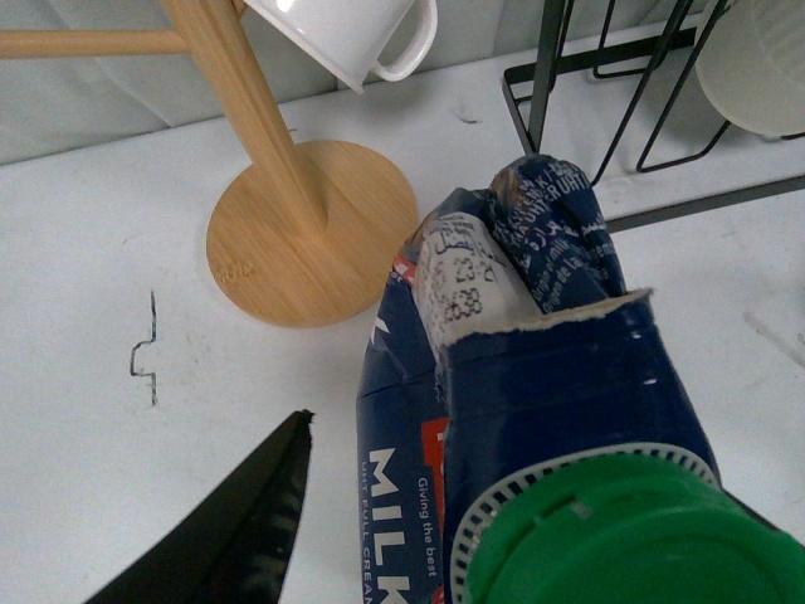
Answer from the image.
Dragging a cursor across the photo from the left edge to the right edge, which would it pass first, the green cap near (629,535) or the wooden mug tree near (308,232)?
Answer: The wooden mug tree.
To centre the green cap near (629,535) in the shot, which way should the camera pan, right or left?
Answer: Right.
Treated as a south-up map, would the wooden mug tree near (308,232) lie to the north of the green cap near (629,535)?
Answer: No.
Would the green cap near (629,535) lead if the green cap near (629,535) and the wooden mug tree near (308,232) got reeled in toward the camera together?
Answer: Yes.
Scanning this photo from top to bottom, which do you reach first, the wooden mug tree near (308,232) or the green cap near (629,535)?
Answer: The wooden mug tree.
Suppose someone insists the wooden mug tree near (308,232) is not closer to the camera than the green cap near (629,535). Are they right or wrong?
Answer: Right.
